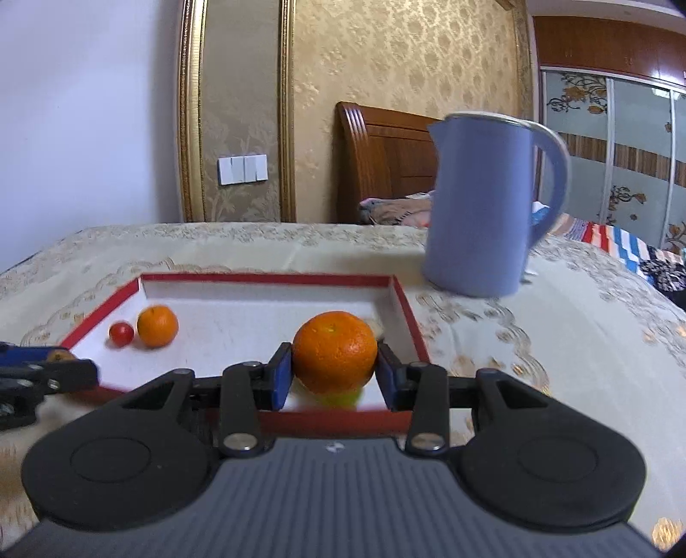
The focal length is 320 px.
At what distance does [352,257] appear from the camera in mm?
502

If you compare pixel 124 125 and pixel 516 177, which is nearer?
pixel 516 177

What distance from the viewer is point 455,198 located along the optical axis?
37.5 cm

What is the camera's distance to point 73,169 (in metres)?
0.72

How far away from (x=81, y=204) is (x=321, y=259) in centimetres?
86.6

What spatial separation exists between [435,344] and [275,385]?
0.23 metres

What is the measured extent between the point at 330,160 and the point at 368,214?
0.967 ft

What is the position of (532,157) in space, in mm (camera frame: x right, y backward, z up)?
(256, -336, 149)

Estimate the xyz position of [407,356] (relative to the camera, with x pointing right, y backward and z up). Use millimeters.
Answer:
(62, -261, -70)

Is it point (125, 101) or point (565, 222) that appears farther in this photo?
point (565, 222)

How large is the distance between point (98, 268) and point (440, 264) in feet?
1.85

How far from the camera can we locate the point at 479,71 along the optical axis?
170.6 cm

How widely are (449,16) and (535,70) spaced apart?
1623 millimetres

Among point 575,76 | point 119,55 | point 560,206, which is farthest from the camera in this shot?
point 575,76

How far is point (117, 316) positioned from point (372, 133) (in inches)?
47.60

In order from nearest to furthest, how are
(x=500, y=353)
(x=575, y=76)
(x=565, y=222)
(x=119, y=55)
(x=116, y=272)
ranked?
1. (x=500, y=353)
2. (x=116, y=272)
3. (x=119, y=55)
4. (x=565, y=222)
5. (x=575, y=76)

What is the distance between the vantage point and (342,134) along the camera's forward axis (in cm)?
125.7

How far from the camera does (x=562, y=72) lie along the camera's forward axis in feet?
7.32

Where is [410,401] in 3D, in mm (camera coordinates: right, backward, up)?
(24, -94, -41)

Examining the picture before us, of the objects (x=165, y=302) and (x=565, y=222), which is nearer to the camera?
(x=165, y=302)

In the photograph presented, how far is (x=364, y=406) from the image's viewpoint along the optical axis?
0.22 meters

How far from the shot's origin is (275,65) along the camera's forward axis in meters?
0.94

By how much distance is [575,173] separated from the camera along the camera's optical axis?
2.53 meters
